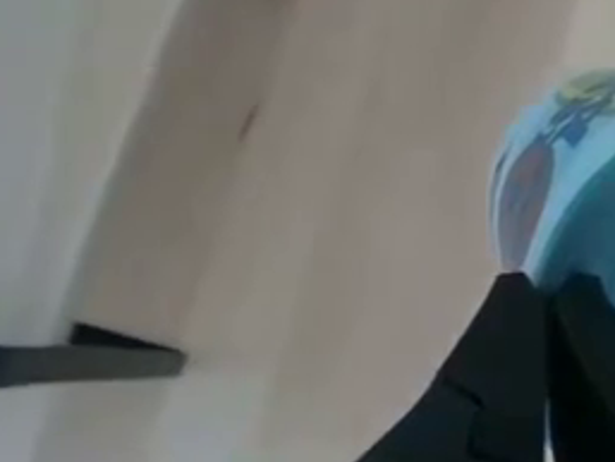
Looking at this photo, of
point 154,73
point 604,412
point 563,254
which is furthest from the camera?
point 154,73

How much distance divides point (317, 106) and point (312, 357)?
125 mm

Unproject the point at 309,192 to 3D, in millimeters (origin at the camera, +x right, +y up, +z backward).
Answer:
(2, 19, -391)

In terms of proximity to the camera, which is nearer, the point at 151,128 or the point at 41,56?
the point at 41,56

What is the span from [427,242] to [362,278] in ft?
0.118

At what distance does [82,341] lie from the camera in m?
0.391

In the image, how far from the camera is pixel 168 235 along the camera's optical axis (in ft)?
1.296

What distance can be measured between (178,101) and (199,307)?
4.12 inches

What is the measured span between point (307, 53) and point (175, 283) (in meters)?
0.132

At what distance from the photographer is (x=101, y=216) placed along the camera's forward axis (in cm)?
25.4

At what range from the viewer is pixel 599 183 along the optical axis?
0.098 meters

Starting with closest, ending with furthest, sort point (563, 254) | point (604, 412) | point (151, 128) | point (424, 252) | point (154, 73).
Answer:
point (604, 412) → point (563, 254) → point (154, 73) → point (424, 252) → point (151, 128)

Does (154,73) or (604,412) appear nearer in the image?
(604,412)

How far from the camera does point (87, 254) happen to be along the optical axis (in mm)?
252

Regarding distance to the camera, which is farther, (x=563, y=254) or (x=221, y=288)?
(x=221, y=288)

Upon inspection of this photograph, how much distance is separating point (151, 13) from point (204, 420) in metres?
0.198

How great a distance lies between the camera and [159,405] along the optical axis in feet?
1.248

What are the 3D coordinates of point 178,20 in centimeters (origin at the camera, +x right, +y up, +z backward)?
(-4.0, 6.8, -25.8)

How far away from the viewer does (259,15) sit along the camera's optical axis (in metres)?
0.411

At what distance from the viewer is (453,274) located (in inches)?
14.74

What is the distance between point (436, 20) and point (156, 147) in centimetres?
15.7

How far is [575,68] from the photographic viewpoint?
1.264ft

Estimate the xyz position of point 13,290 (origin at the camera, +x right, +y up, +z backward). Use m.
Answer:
(-0.082, -0.017, -0.242)
